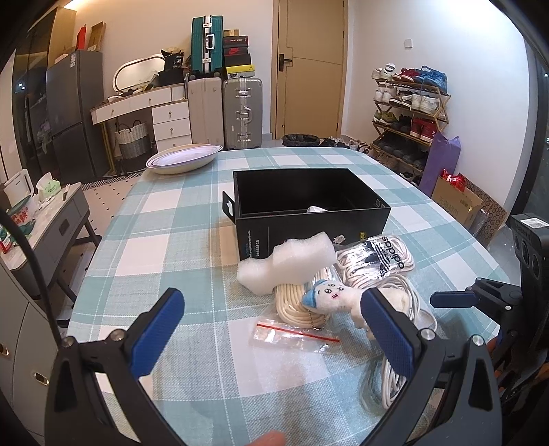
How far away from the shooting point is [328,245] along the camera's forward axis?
0.566 feet

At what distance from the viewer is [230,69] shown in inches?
57.28

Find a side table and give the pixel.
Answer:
(45, 213)

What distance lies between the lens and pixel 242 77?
1.53 m

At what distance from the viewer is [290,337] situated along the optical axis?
0.17 metres

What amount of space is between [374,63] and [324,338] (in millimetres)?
2512

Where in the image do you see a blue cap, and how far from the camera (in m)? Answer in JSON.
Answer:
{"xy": [309, 298], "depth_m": 0.170}

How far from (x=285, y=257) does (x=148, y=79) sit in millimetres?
2373

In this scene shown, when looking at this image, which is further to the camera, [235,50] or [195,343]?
[235,50]

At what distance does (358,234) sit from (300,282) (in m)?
0.10

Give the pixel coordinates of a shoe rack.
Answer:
(408, 113)

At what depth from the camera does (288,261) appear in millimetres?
175

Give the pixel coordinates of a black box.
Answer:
(309, 209)

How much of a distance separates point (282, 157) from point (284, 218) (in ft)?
1.31

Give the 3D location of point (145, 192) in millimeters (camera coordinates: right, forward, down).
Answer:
(-272, 388, -75)

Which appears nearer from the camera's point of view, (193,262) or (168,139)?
(193,262)

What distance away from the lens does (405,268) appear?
0.20m

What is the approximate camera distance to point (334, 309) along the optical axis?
0.522ft

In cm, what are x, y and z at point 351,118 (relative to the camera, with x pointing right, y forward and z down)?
(96.9, 224.5, -136.2)

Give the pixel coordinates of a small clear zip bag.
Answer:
(292, 335)

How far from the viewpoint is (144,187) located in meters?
0.41

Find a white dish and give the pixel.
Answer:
[184, 159]

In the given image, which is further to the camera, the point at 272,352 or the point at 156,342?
the point at 272,352
